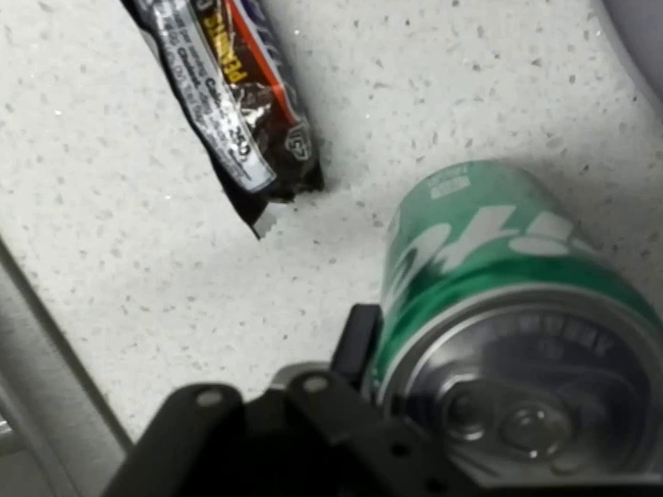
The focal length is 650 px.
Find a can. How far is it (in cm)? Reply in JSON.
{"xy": [493, 236], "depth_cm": 13.9}
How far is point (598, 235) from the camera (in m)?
0.214
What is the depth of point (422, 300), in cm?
12.9
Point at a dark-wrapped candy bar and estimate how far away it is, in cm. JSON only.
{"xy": [222, 76], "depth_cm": 18.2}
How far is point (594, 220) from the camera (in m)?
0.212
